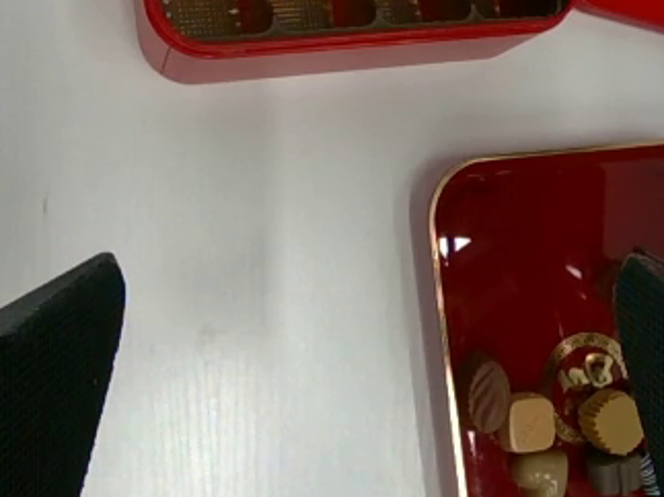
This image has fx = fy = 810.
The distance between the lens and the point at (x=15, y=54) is thirty-three centimetres.
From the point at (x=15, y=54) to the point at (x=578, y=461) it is thirty-two centimetres.
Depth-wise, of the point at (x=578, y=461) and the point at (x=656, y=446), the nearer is the point at (x=656, y=446).
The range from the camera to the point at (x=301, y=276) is thirty-six centimetres.
